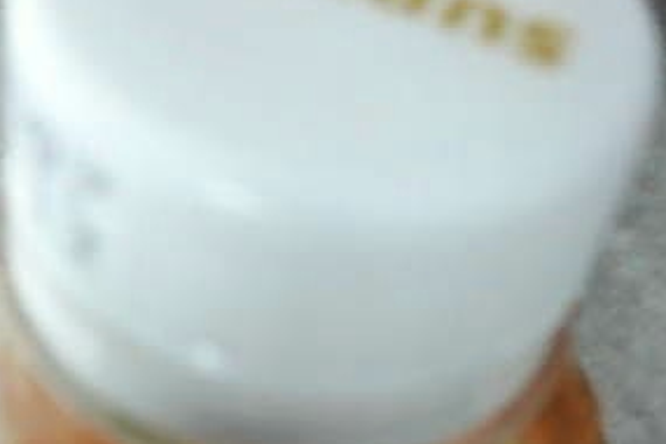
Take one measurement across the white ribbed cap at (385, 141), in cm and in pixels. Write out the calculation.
Actual span ~ 13.4 cm
Endpoints: (8, 141), (641, 141)
Apparent span = 641 - 8 = 633 px
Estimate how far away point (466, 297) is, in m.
0.268
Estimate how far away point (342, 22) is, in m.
0.184
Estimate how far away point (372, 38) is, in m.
0.185
